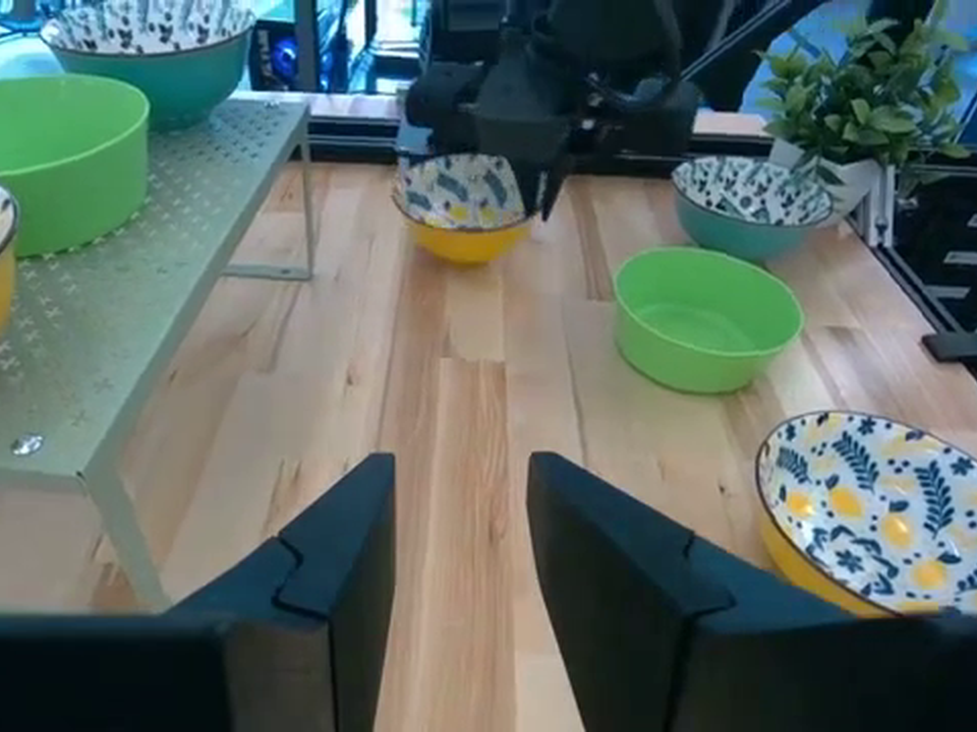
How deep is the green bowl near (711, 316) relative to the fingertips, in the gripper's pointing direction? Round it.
~0.37 meters.

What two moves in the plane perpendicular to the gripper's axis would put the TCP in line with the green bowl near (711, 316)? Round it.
0.21 meters to the right, then 0.07 meters down.

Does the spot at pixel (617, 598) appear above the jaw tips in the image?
No.

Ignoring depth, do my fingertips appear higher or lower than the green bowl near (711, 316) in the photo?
Lower.

